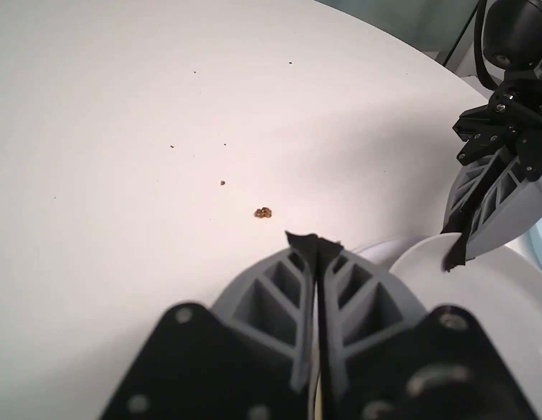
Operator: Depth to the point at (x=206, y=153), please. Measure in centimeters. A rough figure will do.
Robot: 29 cm
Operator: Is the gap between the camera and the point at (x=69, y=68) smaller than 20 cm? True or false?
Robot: false
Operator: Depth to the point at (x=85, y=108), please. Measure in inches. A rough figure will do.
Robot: 12 in
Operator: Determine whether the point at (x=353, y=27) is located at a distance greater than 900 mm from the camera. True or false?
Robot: false
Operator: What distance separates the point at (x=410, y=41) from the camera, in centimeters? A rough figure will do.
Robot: 141 cm
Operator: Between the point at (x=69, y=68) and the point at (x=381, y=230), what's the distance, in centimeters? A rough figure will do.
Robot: 33 cm
